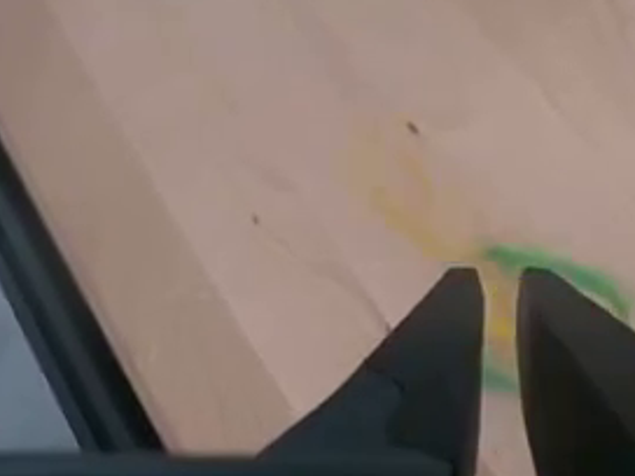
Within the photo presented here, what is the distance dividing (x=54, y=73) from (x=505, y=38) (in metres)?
0.197

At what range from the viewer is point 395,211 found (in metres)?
0.278

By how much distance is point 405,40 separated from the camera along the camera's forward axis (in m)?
0.288

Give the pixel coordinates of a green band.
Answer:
(594,278)

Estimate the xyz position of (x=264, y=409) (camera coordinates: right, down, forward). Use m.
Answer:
(-0.018, 0.061, 0.283)

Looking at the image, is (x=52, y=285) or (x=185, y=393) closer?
(x=185, y=393)

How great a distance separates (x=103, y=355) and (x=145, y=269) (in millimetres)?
37

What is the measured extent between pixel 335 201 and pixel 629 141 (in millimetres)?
109

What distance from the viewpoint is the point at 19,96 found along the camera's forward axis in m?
0.349

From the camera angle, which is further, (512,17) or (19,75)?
(19,75)

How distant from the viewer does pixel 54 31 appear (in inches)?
13.74

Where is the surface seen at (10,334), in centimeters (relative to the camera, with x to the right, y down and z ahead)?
(-12.1, 3.8, 32.4)

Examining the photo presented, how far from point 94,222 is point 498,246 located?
0.165m

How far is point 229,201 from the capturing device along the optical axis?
303mm

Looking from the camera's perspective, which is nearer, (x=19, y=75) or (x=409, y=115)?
(x=409, y=115)

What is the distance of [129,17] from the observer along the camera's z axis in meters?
0.336

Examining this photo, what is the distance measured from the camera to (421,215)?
274 mm

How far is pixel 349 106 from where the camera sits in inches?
11.49
